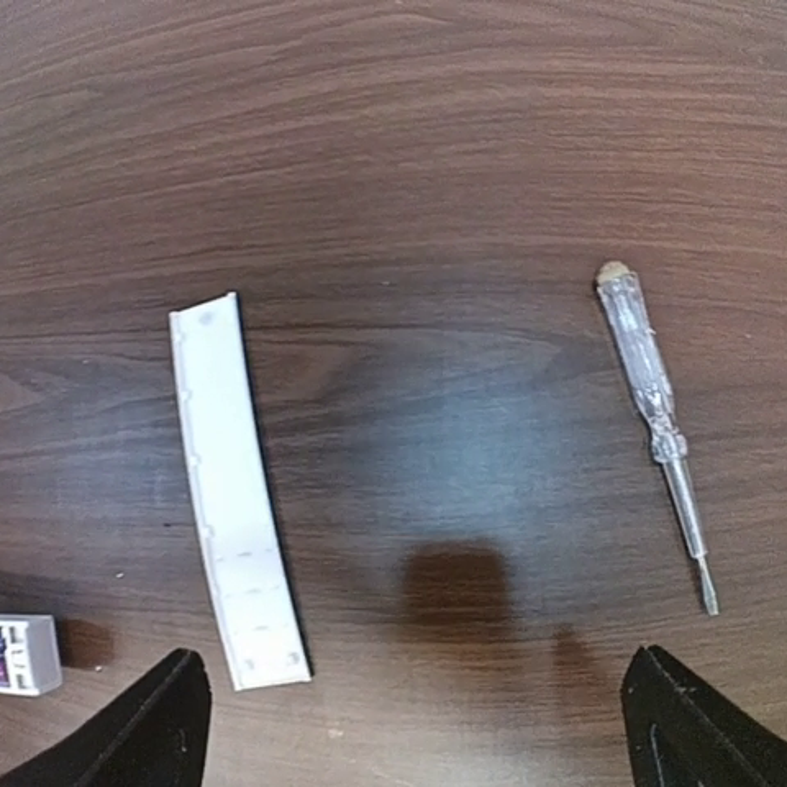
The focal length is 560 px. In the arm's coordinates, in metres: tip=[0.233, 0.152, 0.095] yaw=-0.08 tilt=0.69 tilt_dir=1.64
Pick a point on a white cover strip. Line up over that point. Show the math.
White cover strip: at (256, 615)
Where the gripper would land: (450, 620)
Gap right in the image ≈ -0.068 m
Gap up in the image ≈ 0.001 m
Image right, in the arm's axes = (cos(yaw), sin(yaw)) = (cos(-0.08), sin(-0.08)) = (0.997, -0.080)
Image up, in the arm's axes = (-sin(yaw), cos(yaw)) = (0.080, 0.997)
Move = gap right × image right + gap up × image up = -0.068 × (0.997, -0.080) + 0.001 × (0.080, 0.997) = (-0.068, 0.006) m
New position = tip + move = (0.233, 0.152) + (-0.068, 0.006) = (0.165, 0.158) m
Distance to move = √((-0.068)² + 0.006²) = 0.068 m
Lined up before moving (within 0.02 m)? 0.068 ≥ 0.02, so no
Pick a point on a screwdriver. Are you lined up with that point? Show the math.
Screwdriver: at (620, 294)
Where the gripper would land: (450, 620)
Gap right in the image ≈ 0.066 m
Gap up in the image ≈ 0.111 m
Image right, in the arm's axes = (cos(yaw), sin(yaw)) = (cos(-0.08), sin(-0.08)) = (0.997, -0.080)
Image up, in the arm's axes = (-sin(yaw), cos(yaw)) = (0.080, 0.997)
Move = gap right × image right + gap up × image up = 0.066 × (0.997, -0.080) + 0.111 × (0.080, 0.997) = (0.075, 0.105) m
New position = tip + move = (0.233, 0.152) + (0.075, 0.105) = (0.308, 0.257) m
Distance to move = √(0.075² + 0.105²) = 0.129 m
Lined up (within 0.02 m)? 0.129 ≥ 0.02, so no
